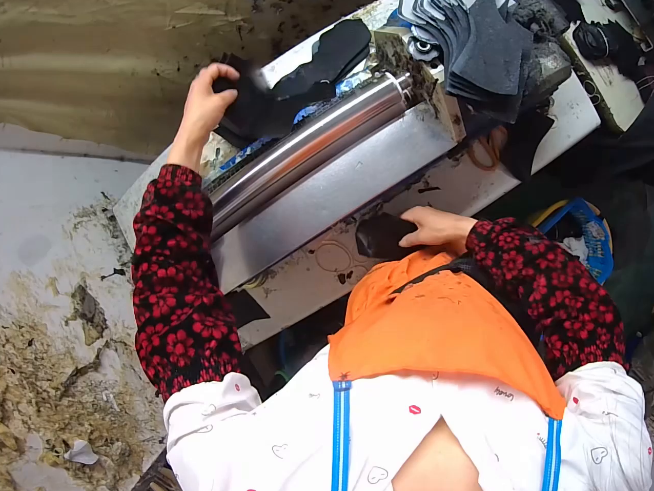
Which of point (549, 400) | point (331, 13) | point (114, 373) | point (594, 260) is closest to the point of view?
point (549, 400)

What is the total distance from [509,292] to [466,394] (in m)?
0.223

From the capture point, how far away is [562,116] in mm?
516

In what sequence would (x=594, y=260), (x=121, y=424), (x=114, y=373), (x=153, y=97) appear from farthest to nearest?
(x=594, y=260) > (x=153, y=97) > (x=114, y=373) > (x=121, y=424)

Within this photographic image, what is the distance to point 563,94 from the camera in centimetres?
50.4

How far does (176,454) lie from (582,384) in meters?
0.347

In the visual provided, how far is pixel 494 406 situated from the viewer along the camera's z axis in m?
0.190

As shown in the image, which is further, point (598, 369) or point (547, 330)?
point (547, 330)

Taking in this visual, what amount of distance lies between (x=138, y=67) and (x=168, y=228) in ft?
1.831

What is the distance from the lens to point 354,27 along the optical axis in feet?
1.778

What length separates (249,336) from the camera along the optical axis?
28.16 inches

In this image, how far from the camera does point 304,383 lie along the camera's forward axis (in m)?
0.259

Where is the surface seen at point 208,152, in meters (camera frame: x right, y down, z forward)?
(-0.269, -0.203, 0.648)

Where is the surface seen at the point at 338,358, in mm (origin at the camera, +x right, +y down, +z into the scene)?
(8, 94, 252)

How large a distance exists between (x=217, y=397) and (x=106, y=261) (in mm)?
687

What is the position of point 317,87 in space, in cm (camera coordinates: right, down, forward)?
(-2.4, -30.6, 56.1)

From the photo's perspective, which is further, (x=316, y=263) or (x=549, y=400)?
(x=316, y=263)

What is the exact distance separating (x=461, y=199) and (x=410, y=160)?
0.215m

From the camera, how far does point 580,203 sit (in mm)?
938

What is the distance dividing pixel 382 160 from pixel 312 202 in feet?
0.405

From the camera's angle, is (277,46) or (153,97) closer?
(153,97)

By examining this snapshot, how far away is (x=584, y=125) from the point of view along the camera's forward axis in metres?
0.511

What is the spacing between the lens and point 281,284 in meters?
0.677
